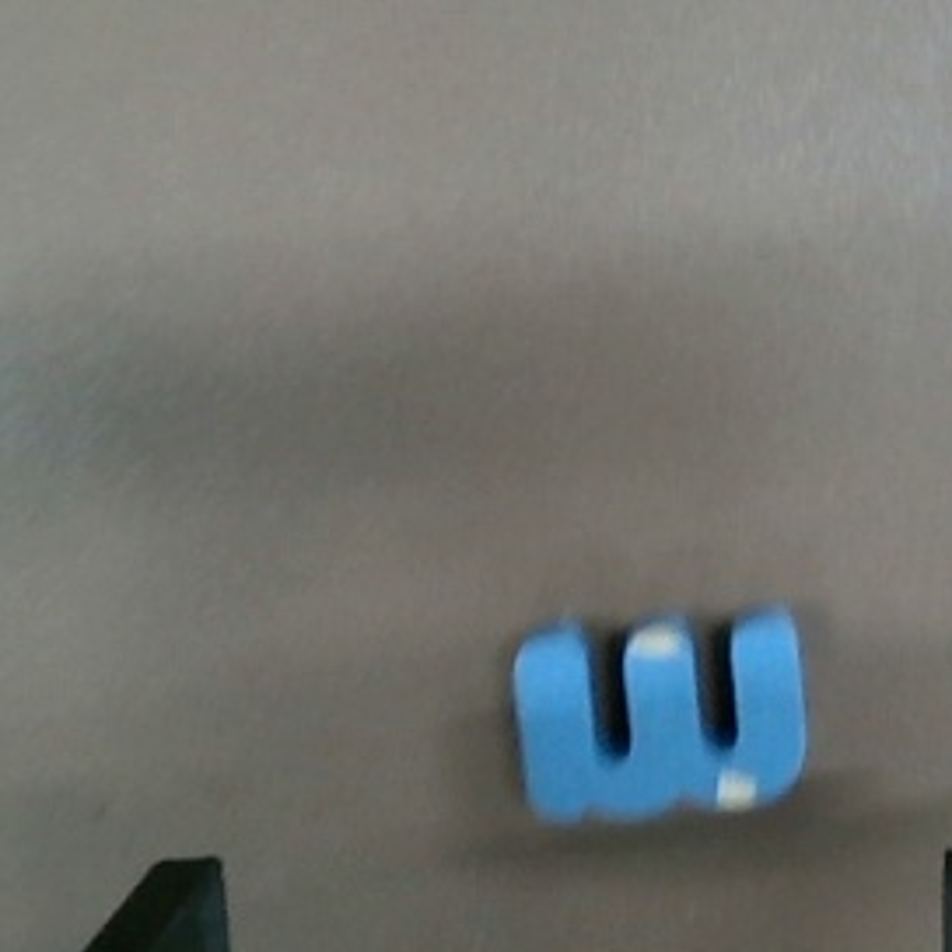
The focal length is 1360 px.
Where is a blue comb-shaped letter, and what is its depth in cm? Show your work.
Pixel: (670, 761)
Opposite edges: (520, 727), (803, 708)
Apparent size = √((803 − 520)² + (727 − 708)²) = 284 px
Actual size ≈ 3.7 cm
Depth = focal length × actual size / apparent size = 1360 × 3.7 / 284 = 17.7 cm
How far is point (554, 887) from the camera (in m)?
0.188
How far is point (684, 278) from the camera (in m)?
0.178
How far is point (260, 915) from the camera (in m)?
0.189
